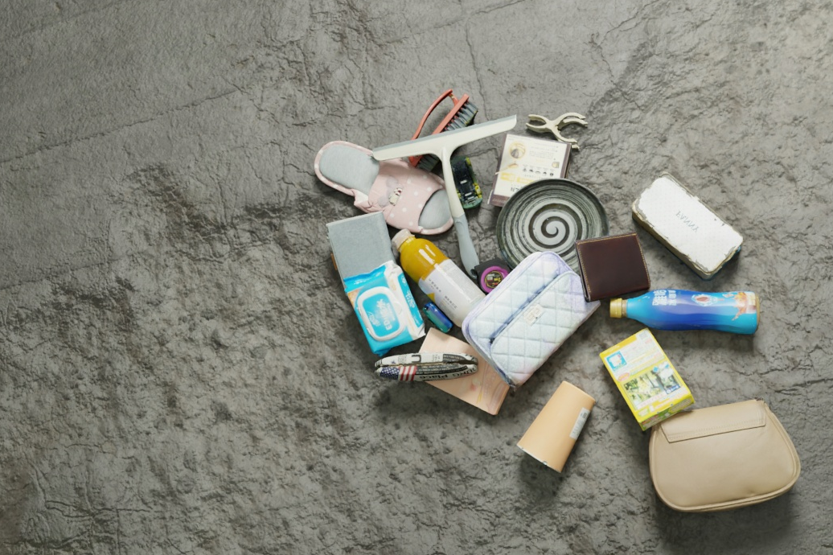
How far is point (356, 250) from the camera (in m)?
1.214
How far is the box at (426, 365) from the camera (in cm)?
115.4
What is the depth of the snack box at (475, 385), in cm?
118.8
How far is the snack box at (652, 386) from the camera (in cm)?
110.4
